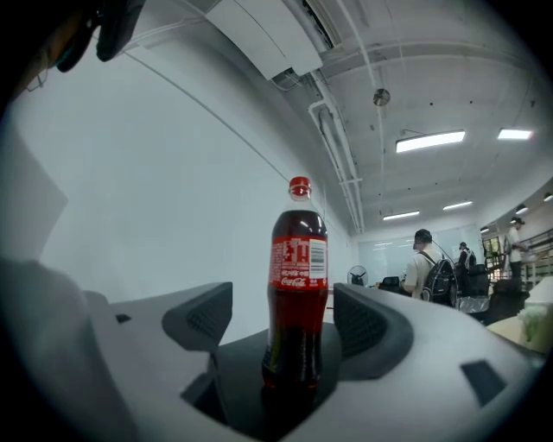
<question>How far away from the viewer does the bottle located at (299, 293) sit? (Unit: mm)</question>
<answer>101</answer>
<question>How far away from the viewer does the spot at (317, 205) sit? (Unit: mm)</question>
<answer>1868</answer>
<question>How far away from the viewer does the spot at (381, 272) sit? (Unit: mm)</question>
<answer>4215</answer>
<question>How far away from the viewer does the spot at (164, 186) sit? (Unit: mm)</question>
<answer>391</answer>
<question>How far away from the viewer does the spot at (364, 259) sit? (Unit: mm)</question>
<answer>4714</answer>
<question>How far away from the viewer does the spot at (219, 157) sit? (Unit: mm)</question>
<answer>622</answer>
